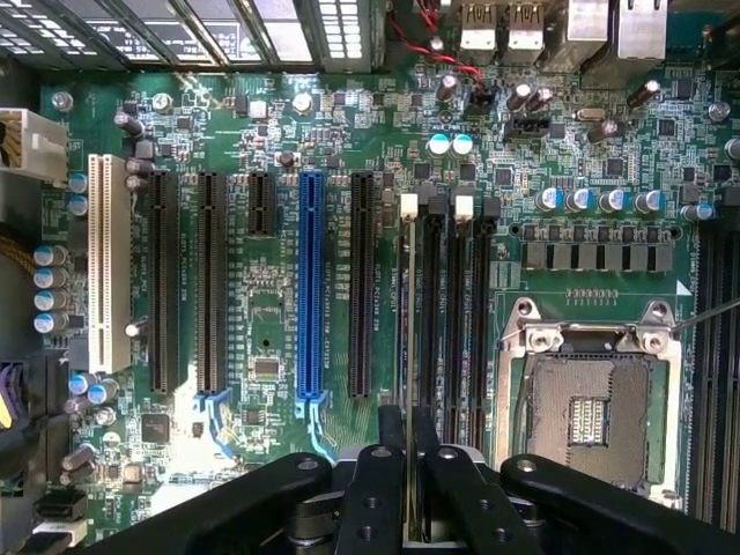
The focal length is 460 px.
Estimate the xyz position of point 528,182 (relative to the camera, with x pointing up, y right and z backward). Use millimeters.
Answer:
(41, 66, -186)

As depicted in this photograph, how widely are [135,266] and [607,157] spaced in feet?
0.659

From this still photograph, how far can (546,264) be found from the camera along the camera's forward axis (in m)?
0.186

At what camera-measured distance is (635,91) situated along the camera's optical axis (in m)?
0.180

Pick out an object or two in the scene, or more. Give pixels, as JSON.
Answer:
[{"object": "ram", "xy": [408, 380]}]

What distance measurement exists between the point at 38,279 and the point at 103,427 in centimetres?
6.7

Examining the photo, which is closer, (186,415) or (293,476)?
(293,476)

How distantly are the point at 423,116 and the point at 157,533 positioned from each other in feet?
0.548

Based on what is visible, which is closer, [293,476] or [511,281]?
[293,476]

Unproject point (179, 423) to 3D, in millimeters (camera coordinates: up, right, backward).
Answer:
(-60, -81, -192)

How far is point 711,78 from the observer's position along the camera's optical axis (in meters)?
0.184

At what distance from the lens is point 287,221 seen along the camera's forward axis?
0.620 feet

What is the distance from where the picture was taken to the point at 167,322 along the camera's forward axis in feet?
0.599

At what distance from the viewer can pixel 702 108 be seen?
0.605 ft

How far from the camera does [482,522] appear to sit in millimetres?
78

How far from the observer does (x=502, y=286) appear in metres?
0.188

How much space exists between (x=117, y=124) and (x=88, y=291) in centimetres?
7.0
